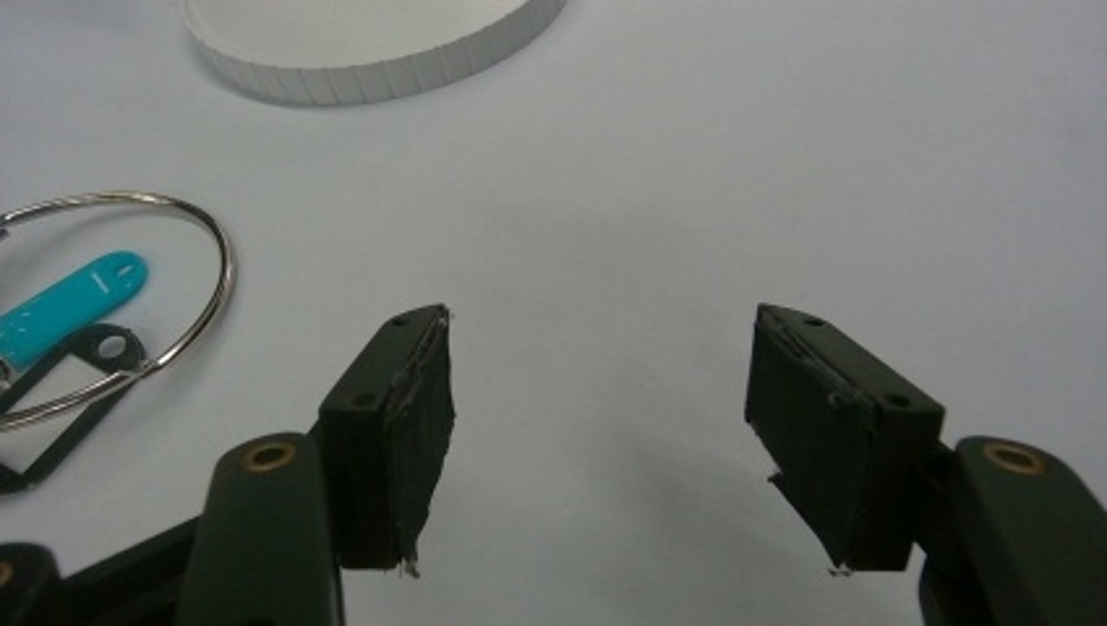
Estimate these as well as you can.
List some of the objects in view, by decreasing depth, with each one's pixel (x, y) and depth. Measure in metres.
- white round lid: [280, 50], 0.212 m
- teal plastic key: [100, 288], 0.170 m
- black key tag: [108, 348], 0.158 m

